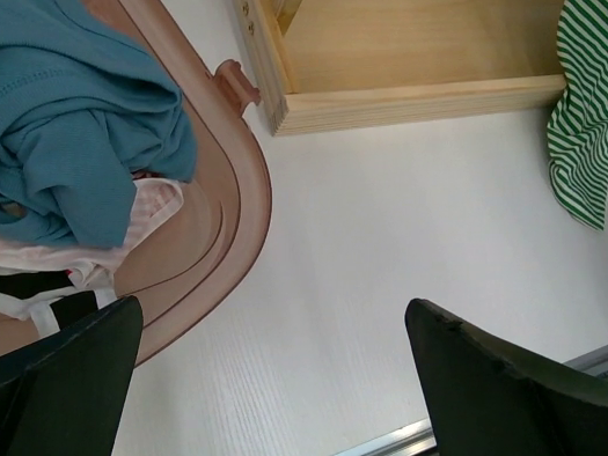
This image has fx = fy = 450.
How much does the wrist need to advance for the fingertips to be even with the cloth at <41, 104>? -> 13.8 centimeters.
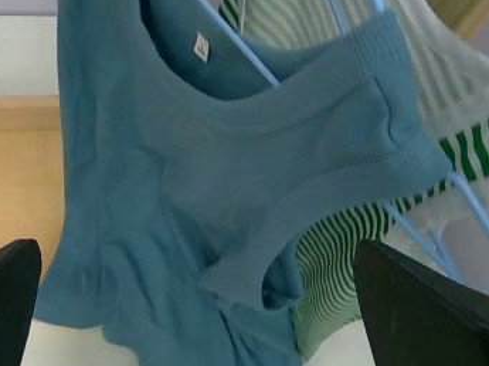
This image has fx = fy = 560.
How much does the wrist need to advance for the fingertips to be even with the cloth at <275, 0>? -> 25.0 centimeters.
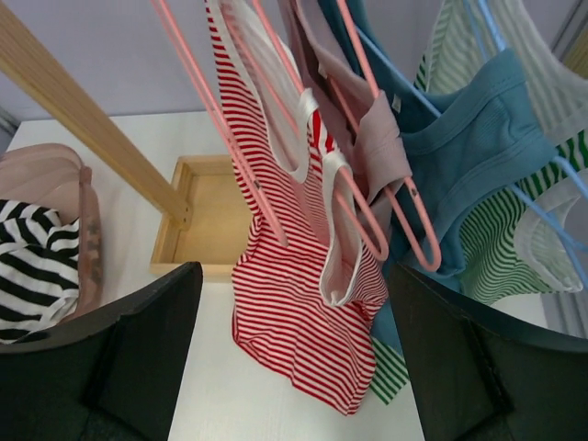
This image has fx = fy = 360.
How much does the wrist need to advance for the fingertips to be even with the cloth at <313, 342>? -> 12.6 centimeters.
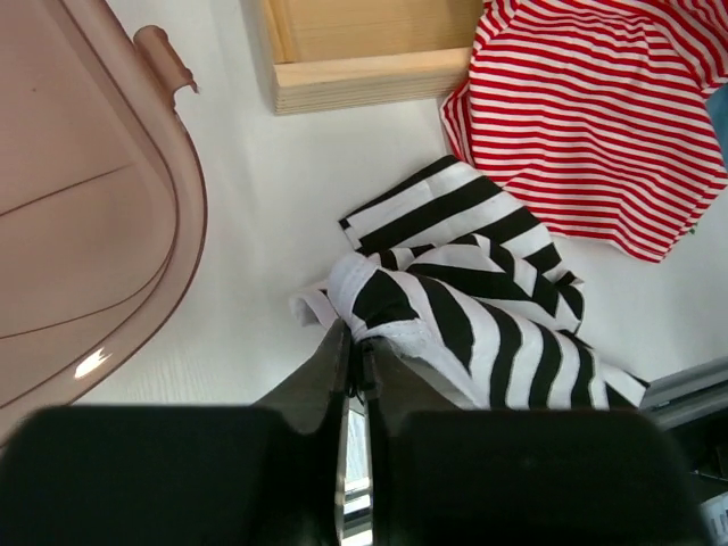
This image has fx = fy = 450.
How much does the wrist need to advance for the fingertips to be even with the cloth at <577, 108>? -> 27.9 centimeters.
